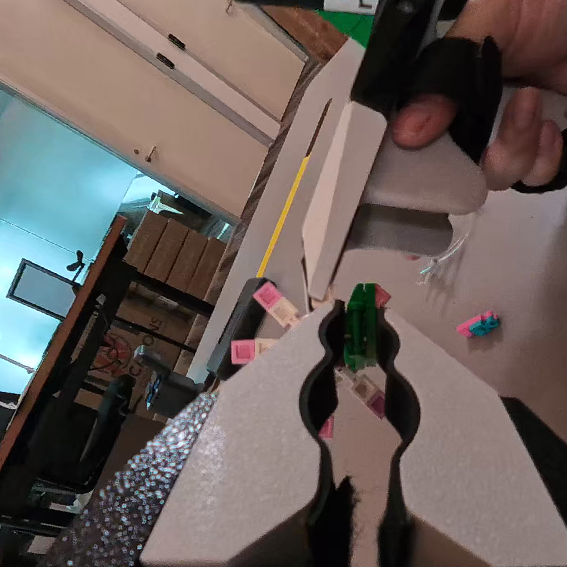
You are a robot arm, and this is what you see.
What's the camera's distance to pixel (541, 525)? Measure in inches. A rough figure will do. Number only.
2
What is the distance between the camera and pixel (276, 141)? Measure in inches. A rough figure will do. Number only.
190
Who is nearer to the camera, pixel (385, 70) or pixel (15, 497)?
pixel (385, 70)
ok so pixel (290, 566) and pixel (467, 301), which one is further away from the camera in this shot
pixel (467, 301)
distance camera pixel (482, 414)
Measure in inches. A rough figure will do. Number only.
3
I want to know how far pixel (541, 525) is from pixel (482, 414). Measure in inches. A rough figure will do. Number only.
1
